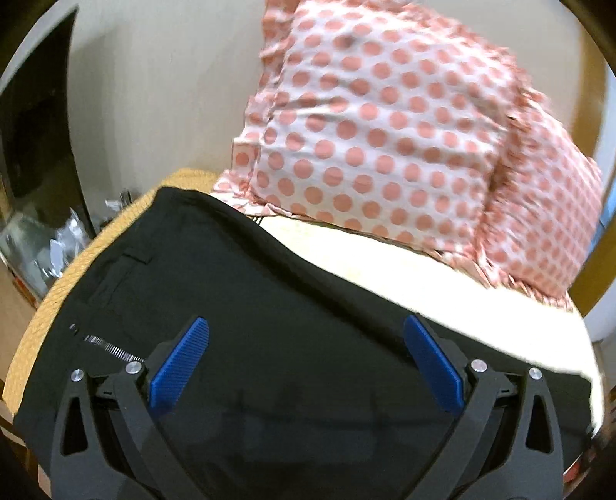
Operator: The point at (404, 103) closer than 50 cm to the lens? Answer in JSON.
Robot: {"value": true}
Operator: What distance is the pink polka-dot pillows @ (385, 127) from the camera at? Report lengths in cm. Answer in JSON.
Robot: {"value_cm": 28.4}
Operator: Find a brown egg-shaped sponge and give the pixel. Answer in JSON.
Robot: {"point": null}
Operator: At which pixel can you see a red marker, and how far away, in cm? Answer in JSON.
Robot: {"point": null, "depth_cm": null}
